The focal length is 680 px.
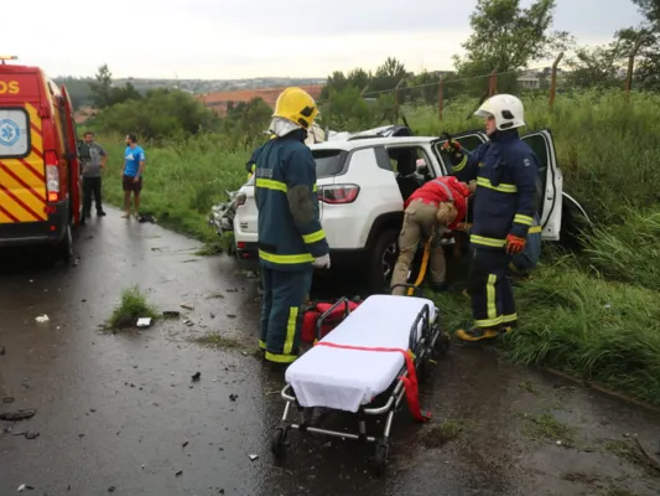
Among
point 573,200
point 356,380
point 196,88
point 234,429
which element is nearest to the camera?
point 356,380

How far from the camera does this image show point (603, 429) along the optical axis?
4084 mm

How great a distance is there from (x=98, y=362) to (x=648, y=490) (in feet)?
12.8

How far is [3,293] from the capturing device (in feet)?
24.4

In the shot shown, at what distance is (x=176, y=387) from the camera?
15.8 ft

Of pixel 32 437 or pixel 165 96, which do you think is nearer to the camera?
pixel 32 437

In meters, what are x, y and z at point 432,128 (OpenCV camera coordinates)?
(2.22, -2.59, 14.79)

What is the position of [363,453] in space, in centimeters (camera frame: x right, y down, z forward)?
(18, 115, 379)

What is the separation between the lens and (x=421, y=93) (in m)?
17.6

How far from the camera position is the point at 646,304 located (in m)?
5.36

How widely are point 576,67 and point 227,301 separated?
10457mm

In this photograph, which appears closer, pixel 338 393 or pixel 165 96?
pixel 338 393

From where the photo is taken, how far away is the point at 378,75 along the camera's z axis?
30.5 meters

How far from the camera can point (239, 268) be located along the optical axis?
881cm

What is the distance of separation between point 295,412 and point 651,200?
5.16 m

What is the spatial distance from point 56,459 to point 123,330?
8.02ft

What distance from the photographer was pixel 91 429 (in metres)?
4.12

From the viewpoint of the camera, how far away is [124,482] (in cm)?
350

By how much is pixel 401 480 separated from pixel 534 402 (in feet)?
4.57

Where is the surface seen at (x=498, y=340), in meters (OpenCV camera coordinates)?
(1.38, 0.76, 5.62)

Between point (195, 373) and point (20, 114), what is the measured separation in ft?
14.5

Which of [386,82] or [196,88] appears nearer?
[386,82]

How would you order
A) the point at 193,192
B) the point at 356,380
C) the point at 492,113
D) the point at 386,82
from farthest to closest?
the point at 386,82 → the point at 193,192 → the point at 492,113 → the point at 356,380
